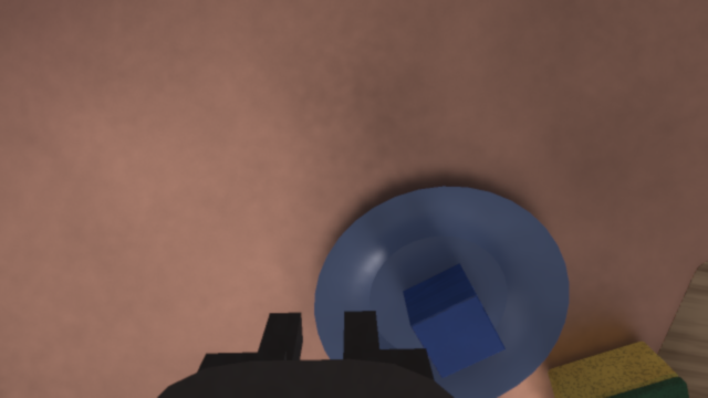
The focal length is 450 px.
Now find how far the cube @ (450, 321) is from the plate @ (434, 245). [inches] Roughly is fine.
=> Roughly 2in.
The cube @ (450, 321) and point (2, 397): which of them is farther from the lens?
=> Point (2, 397), I'd say.
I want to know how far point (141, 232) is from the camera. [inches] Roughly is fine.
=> The camera is 11in from point (141, 232).
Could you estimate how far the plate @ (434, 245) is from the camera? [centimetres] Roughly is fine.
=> Roughly 27cm from the viewpoint.
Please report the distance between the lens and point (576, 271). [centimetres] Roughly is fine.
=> 28cm.
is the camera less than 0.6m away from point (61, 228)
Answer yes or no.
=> Yes
